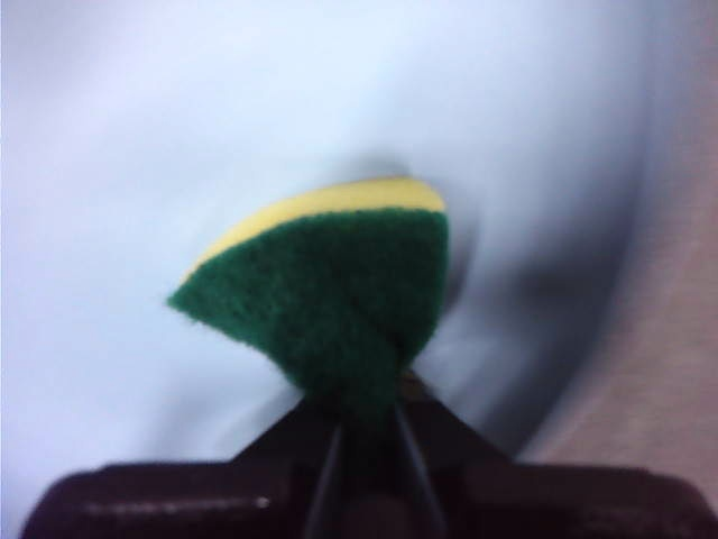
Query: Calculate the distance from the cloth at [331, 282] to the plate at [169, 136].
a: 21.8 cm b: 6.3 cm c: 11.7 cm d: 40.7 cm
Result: b
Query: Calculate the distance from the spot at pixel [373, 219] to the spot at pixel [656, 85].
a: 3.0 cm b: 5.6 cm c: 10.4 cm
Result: c
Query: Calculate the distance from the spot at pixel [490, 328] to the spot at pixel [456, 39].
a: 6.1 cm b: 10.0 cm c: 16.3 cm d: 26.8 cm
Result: b
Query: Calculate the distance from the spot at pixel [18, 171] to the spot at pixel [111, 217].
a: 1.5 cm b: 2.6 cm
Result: b
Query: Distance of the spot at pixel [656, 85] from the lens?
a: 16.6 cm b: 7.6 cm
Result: a
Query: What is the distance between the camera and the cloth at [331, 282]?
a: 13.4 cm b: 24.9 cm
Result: a
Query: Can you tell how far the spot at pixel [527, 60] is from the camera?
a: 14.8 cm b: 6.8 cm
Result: a
